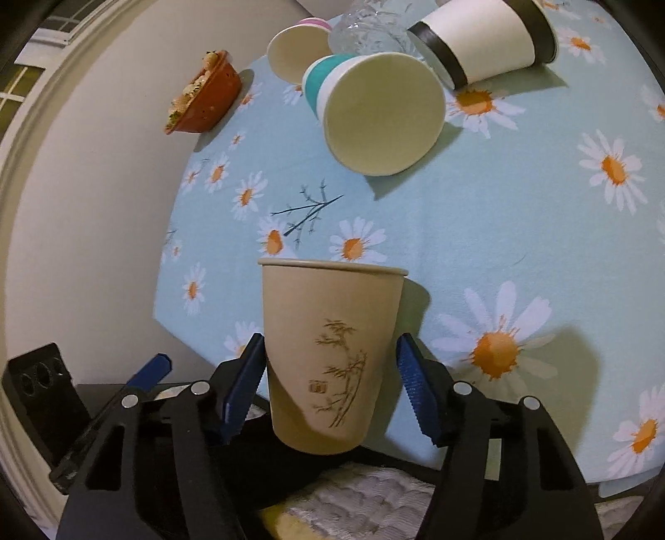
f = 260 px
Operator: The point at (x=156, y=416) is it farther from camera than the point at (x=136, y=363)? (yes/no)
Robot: No.
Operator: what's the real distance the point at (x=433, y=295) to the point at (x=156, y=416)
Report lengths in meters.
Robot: 0.134 m.
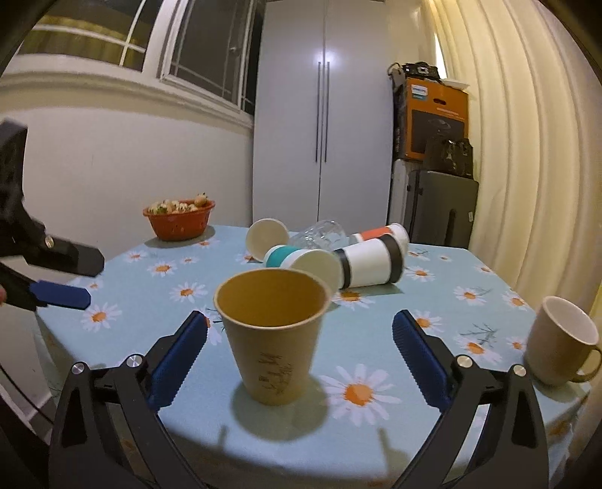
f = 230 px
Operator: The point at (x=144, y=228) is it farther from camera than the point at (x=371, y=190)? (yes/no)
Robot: No.
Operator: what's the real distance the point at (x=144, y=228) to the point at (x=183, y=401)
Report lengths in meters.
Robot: 0.810 m.
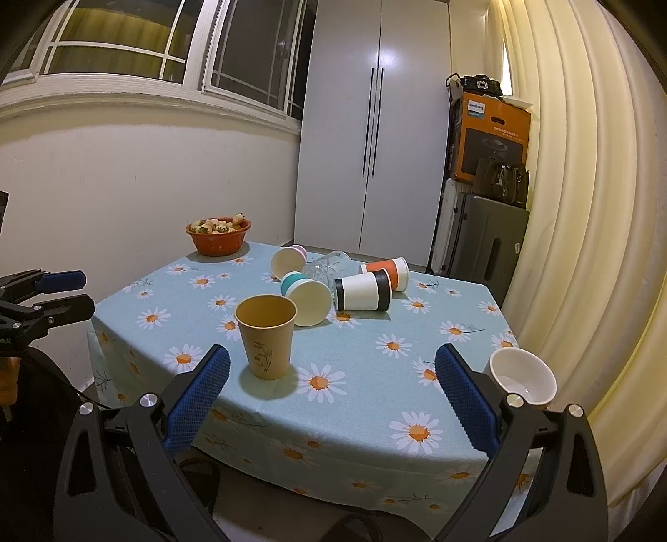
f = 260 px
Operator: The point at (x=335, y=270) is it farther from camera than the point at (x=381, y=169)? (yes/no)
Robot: No.
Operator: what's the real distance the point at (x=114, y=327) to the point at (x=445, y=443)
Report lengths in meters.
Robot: 0.508 m.
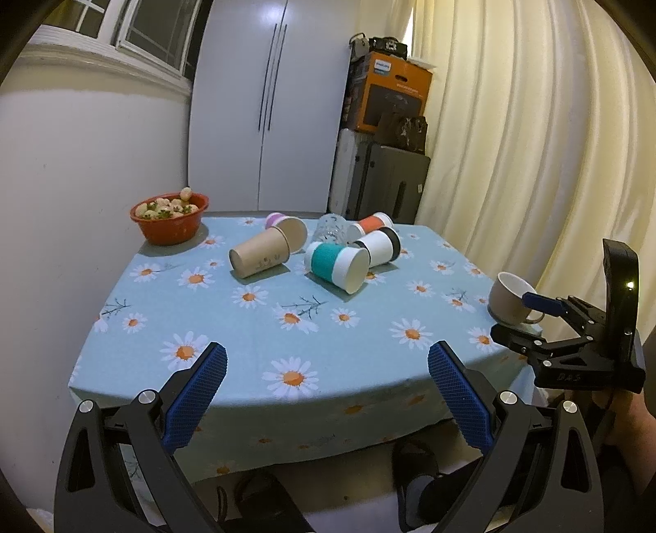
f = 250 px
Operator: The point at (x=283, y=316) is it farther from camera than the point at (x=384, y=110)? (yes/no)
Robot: No.
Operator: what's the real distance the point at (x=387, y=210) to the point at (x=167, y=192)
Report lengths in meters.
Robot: 1.271 m.
